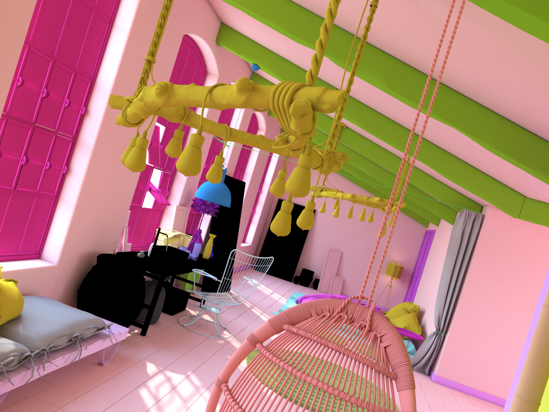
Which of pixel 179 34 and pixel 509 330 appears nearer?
pixel 179 34

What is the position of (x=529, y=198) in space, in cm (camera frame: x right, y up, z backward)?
(314, 16, -586)

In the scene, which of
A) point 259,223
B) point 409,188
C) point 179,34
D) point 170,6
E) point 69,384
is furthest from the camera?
point 259,223

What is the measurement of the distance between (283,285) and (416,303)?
3397mm

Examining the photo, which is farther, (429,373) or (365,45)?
(429,373)

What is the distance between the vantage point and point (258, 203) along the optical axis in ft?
43.5

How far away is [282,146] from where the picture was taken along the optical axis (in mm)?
2111

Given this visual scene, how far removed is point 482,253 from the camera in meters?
7.51

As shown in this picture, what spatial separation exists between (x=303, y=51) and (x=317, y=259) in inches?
353

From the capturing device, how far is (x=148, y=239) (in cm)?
702

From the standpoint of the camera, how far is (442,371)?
753 centimetres

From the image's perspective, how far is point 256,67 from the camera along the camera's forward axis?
6556 mm

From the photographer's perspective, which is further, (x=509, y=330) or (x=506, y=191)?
(x=509, y=330)

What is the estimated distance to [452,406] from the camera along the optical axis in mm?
6526

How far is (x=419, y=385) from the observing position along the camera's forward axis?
7065 mm

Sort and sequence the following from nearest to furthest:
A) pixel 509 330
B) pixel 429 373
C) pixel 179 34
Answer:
pixel 179 34 < pixel 509 330 < pixel 429 373

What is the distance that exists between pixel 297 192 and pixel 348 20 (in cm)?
273

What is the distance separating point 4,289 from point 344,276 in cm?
1118

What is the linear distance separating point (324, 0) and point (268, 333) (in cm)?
312

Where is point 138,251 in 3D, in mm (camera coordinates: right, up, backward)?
(-1766, -522, -6152)

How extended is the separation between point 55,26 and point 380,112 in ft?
12.8

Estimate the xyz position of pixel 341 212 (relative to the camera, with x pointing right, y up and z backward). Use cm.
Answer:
(197, -2, -1389)

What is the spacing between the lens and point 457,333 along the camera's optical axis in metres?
7.52
